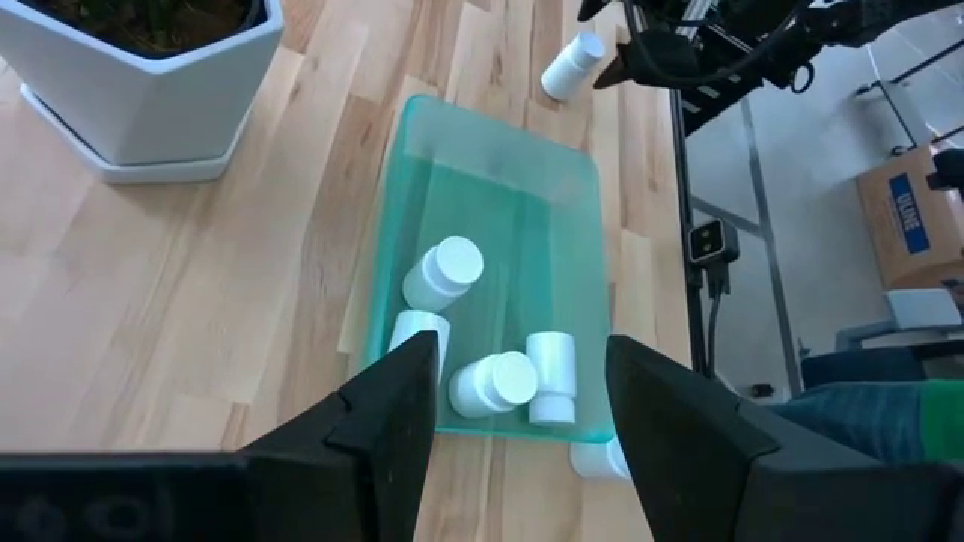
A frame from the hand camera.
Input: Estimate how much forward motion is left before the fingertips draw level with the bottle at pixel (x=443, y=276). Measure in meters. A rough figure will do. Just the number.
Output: 0.22
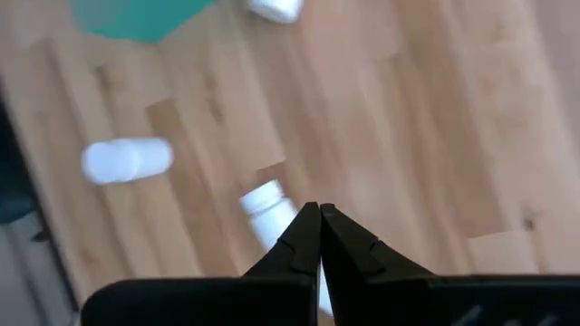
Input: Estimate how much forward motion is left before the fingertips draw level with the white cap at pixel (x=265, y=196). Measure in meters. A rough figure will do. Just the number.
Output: 0.13
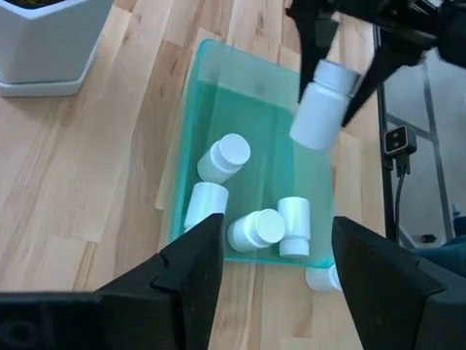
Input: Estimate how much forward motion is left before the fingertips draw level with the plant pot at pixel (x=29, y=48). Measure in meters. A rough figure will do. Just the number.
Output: 0.17
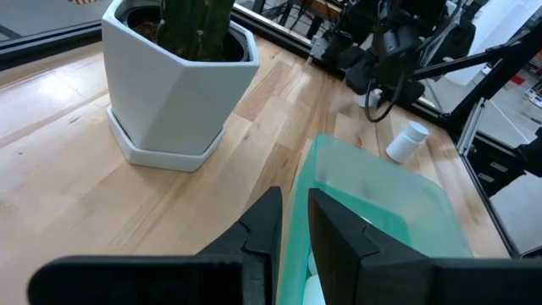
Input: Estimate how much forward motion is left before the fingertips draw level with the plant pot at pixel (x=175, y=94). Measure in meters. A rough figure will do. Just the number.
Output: 0.13
